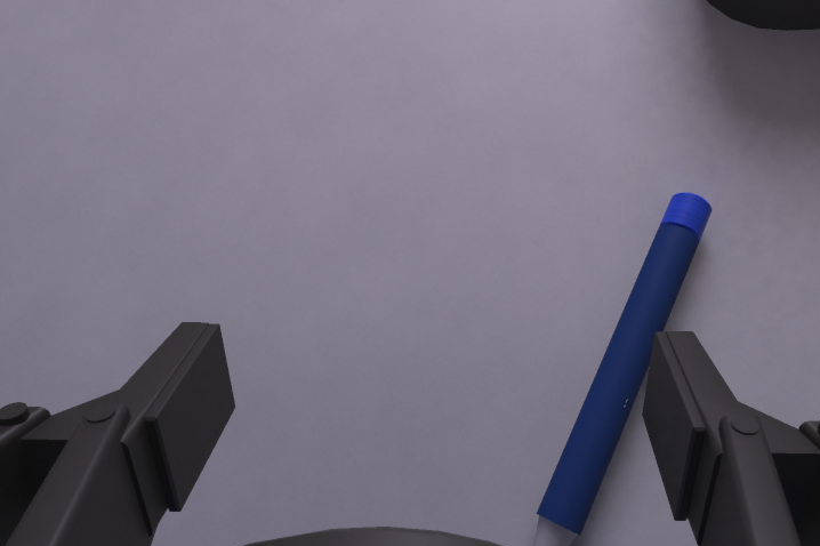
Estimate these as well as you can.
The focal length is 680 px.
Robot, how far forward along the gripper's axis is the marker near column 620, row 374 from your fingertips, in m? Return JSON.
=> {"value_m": 0.019}
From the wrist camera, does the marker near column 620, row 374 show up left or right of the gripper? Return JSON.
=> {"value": "right"}
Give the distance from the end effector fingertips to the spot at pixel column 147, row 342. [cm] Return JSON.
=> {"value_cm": 9.9}
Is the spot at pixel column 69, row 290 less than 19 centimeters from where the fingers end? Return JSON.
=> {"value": true}
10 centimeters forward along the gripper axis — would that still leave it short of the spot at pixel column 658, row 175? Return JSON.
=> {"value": false}
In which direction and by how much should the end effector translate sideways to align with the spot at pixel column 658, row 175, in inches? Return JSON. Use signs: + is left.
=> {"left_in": -2.5}
